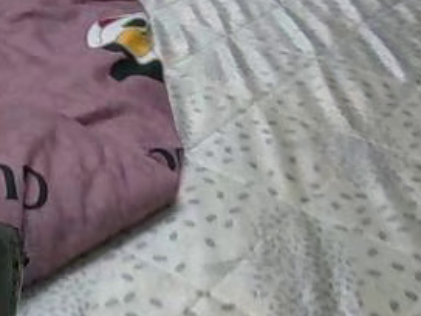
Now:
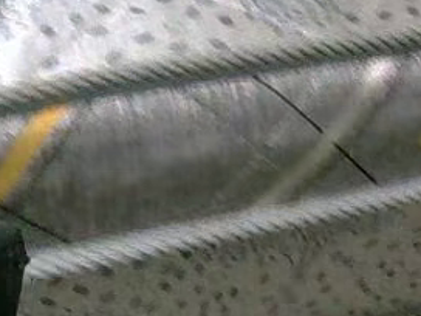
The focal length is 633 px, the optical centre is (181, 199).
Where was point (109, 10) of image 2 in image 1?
[417, 296]
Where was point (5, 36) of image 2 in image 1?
out of view
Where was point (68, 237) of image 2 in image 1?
out of view
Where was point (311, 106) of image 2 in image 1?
out of view
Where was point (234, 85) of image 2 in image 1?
out of view
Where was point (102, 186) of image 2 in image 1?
out of view
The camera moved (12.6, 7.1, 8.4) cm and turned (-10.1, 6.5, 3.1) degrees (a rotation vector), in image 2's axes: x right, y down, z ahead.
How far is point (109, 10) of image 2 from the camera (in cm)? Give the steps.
Match in image 1: (417, 296)
Lens distortion: small
Corrected for the turn = (417, 296) rotated by (10.1, -6.5, -3.1) degrees = (338, 172)
Shift in x = 338 - 109 = 229 px
Pixels from centre = 338 - 181 = 157 px
Depth = (focal length * move right - pixels from centre * move ahead) / shift = (633 * 12.6 - 157 * 8.4) / 229 = (7975.8 - 1318.8) / 229 = 6657 / 229 = 29.1 cm
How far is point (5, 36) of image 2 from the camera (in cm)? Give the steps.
Match in image 1: out of view, so can't triangulate
Depth by eye: about 27.1 cm
